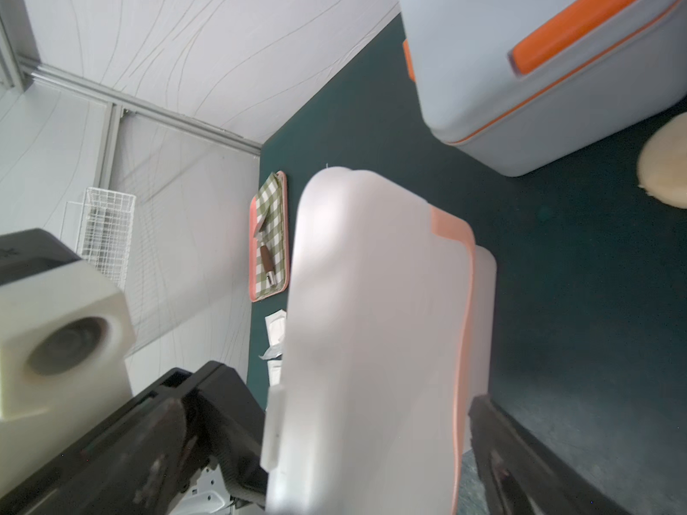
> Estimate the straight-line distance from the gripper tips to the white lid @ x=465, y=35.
0.273 m
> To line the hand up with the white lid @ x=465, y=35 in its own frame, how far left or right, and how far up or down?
right 0.111 m and up 0.129 m
